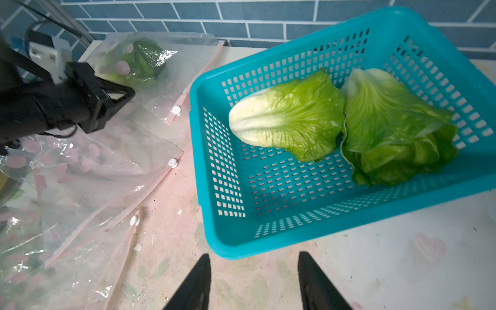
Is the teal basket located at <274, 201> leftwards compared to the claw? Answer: nope
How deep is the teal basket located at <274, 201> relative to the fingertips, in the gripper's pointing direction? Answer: About 17.1 cm along the axis.
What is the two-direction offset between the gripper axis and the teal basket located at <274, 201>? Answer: Move 3.8 cm right and 10.0 cm down.
